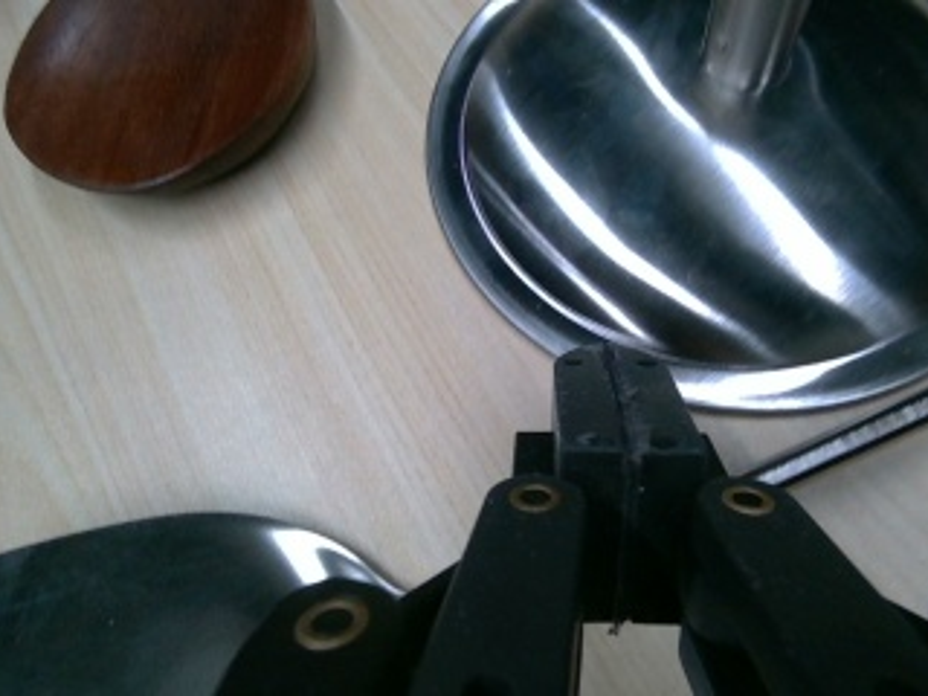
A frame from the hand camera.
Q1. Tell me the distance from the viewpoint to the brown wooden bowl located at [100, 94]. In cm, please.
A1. Approximately 15.5 cm.

